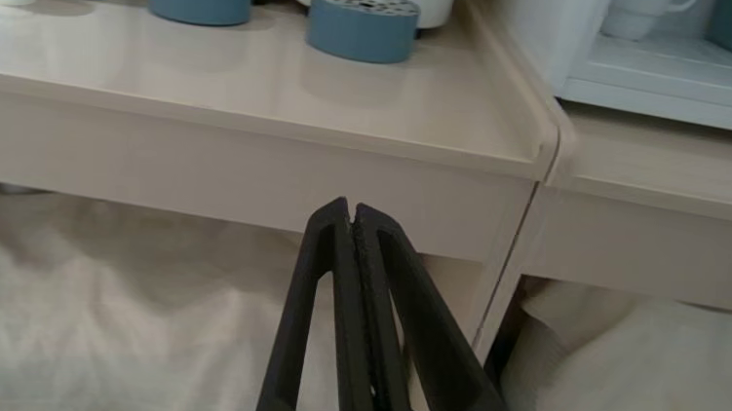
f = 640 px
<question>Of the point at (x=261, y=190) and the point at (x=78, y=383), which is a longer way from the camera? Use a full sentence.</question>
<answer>Comparing the point at (x=78, y=383) and the point at (x=261, y=190), the more distant object is the point at (x=78, y=383).</answer>
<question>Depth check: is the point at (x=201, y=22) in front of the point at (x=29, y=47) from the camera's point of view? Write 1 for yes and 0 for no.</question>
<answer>0</answer>
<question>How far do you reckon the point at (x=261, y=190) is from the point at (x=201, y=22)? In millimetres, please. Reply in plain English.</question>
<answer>Straight-line distance, the point at (x=261, y=190) to the point at (x=201, y=22): 258 mm.</answer>
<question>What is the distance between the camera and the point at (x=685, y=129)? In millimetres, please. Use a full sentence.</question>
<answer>The distance from the camera to the point at (x=685, y=129) is 683 mm.</answer>
